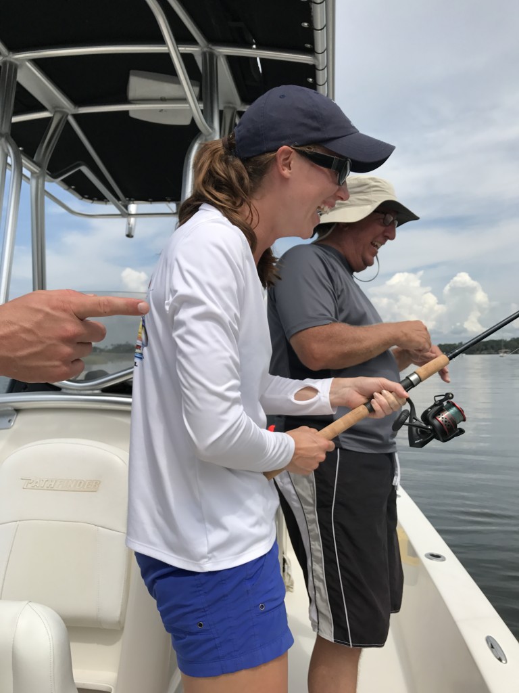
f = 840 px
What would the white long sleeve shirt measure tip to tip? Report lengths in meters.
I make the white long sleeve shirt about 0.57 m.
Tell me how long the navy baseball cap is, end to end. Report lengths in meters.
Around 0.28 m, longest side.
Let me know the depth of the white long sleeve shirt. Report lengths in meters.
Roughly 1.24 m from the viewpoint.
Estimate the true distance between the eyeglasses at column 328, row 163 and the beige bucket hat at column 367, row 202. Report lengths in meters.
approx 0.43 m
